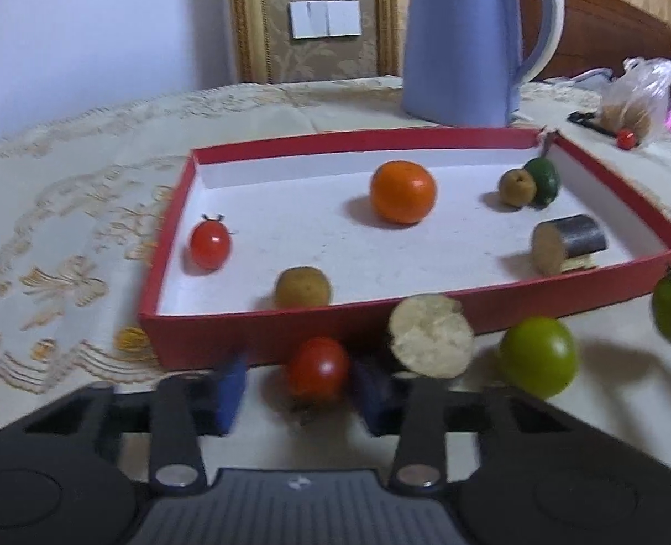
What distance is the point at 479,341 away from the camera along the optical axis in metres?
0.183

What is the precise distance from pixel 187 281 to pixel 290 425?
107 mm

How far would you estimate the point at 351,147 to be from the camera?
31.3cm

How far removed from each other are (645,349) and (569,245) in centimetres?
7.3

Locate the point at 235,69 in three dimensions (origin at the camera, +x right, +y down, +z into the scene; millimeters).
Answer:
(-216, -454, 822)

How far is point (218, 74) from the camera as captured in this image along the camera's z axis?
87.1cm

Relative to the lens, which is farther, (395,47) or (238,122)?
(395,47)

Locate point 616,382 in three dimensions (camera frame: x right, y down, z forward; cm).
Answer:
(13.5, 5.3, 15.8)

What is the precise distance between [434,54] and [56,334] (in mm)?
445

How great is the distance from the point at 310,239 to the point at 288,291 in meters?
0.074

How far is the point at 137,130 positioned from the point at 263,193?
26.9cm

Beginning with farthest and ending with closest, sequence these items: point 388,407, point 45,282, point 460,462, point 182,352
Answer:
point 45,282 > point 182,352 > point 460,462 > point 388,407

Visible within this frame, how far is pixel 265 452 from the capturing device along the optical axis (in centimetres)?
14.1

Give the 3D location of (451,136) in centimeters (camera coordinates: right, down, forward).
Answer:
(9.9, -11.2, 32.3)

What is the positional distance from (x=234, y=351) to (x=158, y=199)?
18.9cm

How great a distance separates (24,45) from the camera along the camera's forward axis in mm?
611

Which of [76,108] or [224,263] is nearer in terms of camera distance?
[224,263]

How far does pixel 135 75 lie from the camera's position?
0.784 meters

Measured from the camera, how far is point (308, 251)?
24.0cm

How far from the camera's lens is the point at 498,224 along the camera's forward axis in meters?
0.266

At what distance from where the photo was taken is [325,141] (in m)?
0.308

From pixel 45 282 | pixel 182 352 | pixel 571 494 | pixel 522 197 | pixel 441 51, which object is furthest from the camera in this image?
pixel 441 51

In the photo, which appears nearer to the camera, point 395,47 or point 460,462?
point 460,462
